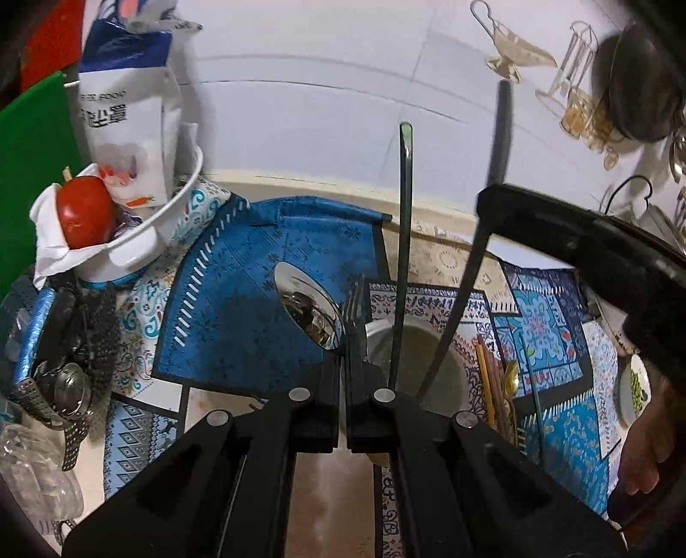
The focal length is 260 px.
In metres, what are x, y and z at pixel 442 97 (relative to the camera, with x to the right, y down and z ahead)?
(0.110, -0.200, 0.229)

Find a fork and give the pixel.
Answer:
(354,309)

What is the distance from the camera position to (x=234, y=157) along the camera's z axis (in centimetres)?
28.8

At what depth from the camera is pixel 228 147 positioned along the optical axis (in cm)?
27.5

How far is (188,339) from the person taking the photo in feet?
0.709

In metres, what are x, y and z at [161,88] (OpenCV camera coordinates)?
(-0.128, -0.133, 0.115)

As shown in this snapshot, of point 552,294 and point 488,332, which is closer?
point 488,332

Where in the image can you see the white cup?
(422, 356)

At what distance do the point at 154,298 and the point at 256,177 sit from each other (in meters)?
0.193

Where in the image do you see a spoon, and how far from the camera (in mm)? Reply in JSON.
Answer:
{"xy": [307, 311], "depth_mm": 101}

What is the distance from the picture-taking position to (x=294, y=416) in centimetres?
7.2

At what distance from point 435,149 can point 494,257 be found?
210 millimetres

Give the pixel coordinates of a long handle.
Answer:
(403, 241)

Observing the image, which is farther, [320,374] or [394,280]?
[394,280]

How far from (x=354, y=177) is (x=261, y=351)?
0.235m

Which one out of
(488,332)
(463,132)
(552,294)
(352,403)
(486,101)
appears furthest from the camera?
(552,294)

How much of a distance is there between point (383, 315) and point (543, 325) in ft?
0.892

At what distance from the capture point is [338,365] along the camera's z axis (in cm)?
9.9

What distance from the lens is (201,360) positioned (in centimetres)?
20.9

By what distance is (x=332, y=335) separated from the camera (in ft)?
0.355

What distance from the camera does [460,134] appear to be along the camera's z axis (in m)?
0.265
